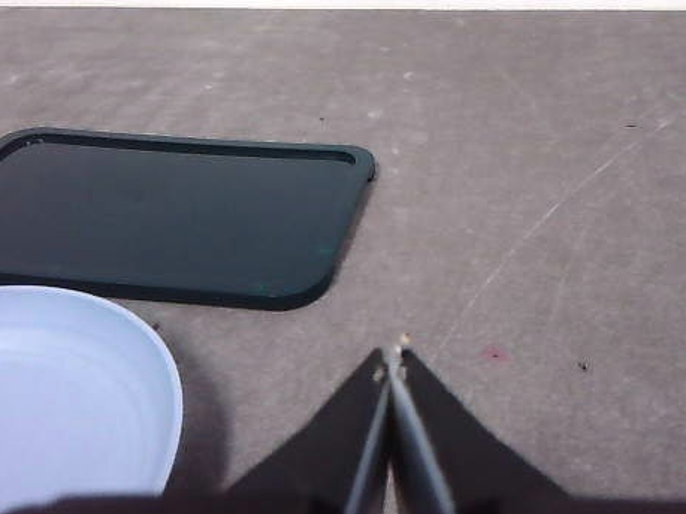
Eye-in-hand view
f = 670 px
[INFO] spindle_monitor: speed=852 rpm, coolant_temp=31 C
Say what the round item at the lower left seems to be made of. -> Smooth plastic
Between the spot at pixel (189, 166) and the spot at pixel (278, 8), which is nearer the lens? -> the spot at pixel (189, 166)
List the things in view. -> A flat black tray, a pale blue round dish and the gripper's dark fingers are in view over a scuffed grey-brown surface.
How far does the camera sit from the flat black tray located at (139, 215)? No need to be exact. Spell it out. -> forty centimetres
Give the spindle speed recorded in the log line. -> 852 rpm
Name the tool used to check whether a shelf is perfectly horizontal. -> A spirit level
Range to the spot at pixel (144, 483)? No need to be exact. Spell it out. -> twenty-five centimetres
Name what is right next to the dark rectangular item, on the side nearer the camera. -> A pale blue bowl or plate
